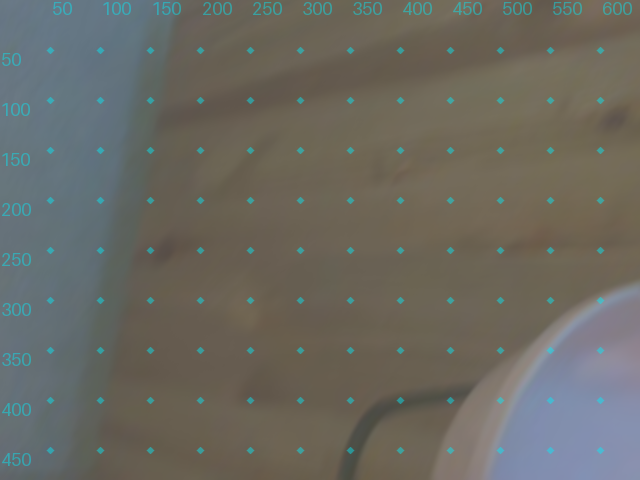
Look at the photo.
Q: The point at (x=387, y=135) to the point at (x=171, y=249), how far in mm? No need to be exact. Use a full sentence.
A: Taking depth into account, the point at (x=387, y=135) and the point at (x=171, y=249) are 213 millimetres apart.
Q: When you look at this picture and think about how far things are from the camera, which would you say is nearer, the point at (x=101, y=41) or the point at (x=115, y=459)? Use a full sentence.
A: From the camera's viewpoint, the closer of the point at (x=101, y=41) and the point at (x=115, y=459) is the point at (x=115, y=459).
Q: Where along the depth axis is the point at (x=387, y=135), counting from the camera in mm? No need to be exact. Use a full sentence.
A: The camera is separated from the point at (x=387, y=135) by 375 millimetres.
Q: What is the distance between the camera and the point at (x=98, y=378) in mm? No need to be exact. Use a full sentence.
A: The distance from the camera to the point at (x=98, y=378) is 567 millimetres.
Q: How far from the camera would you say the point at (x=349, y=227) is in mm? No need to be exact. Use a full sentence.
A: From the viewpoint of this photo, the point at (x=349, y=227) is 376 millimetres away.
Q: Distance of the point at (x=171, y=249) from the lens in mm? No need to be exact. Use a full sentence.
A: The distance from the camera to the point at (x=171, y=249) is 496 millimetres.
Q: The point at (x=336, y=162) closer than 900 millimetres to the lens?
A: yep
